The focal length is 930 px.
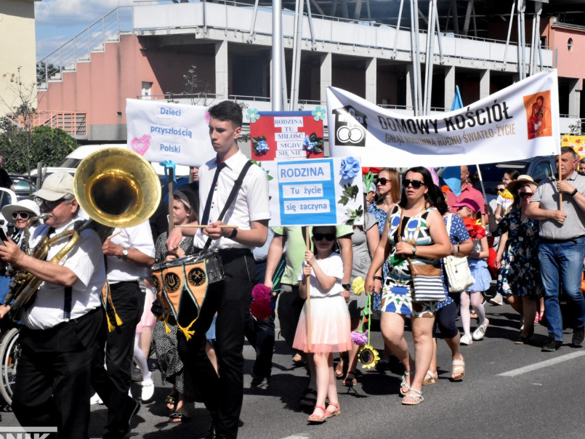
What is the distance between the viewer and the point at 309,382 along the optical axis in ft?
25.5

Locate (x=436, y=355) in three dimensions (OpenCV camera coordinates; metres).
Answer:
(1.37, 1.29, 8.89)

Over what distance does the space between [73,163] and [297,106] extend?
13948 millimetres

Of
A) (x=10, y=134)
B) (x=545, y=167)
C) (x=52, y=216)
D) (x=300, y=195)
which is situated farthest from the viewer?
(x=10, y=134)

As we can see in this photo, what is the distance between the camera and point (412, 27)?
41.4m

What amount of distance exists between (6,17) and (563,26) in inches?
1312

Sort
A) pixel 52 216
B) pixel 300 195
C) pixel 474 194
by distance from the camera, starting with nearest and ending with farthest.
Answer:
pixel 52 216 < pixel 300 195 < pixel 474 194

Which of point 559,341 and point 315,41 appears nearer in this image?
point 559,341

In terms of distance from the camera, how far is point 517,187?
1033 cm

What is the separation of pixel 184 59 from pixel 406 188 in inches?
1298

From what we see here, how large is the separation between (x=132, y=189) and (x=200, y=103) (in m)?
30.0

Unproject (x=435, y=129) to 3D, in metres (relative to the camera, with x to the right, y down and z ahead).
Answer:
(1.41, -0.88, 9.21)

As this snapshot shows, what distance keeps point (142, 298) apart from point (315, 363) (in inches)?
53.8

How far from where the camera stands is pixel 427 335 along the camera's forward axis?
745cm

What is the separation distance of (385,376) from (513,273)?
8.58 feet

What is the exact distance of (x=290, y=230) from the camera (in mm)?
8024

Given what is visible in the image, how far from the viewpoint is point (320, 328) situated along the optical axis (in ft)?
22.7

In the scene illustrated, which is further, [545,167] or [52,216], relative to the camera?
[545,167]

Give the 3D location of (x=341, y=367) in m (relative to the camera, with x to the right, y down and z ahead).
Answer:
(0.43, 1.32, 8.30)

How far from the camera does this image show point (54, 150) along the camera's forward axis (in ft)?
85.0

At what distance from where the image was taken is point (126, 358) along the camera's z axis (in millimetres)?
6129

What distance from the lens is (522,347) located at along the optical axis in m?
9.81

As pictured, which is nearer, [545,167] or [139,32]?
[545,167]
